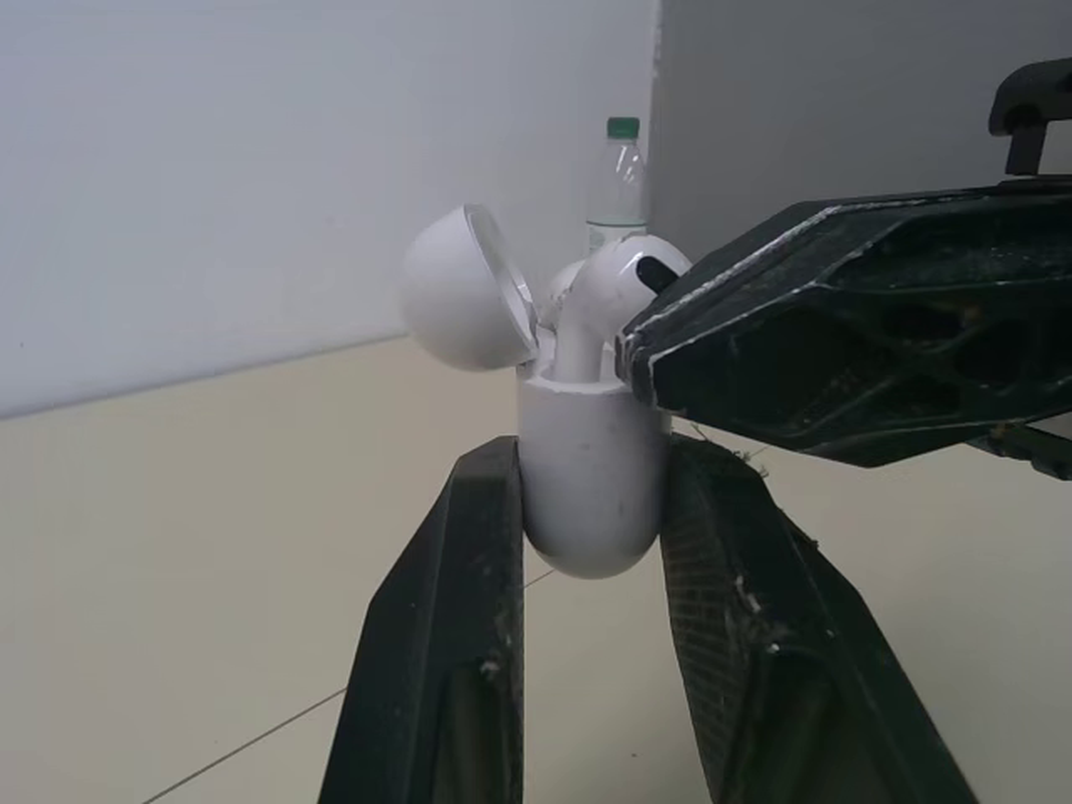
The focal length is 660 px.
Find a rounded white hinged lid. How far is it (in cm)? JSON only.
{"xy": [466, 302], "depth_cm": 7.9}
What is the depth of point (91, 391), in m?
0.54
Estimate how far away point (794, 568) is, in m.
0.07
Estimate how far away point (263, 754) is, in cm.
22.2
